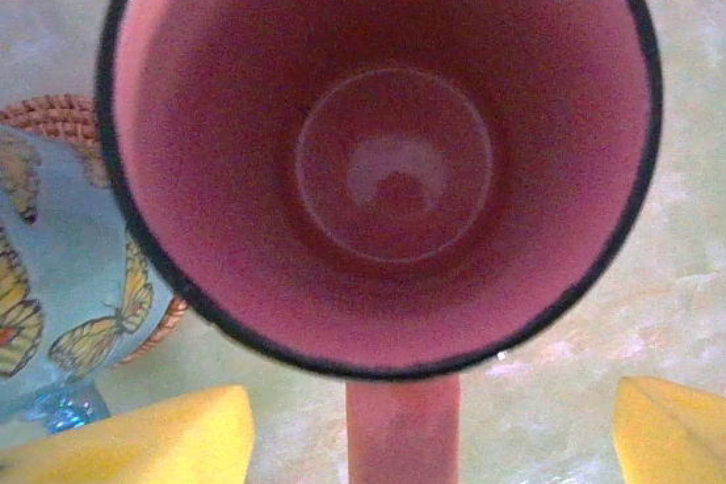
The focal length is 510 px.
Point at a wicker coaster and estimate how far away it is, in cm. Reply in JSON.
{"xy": [66, 118], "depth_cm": 19.4}
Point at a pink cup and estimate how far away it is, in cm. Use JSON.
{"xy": [381, 100], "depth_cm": 19.2}
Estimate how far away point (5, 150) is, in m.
0.122
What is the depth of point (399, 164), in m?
0.194
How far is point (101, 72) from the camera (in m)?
0.076
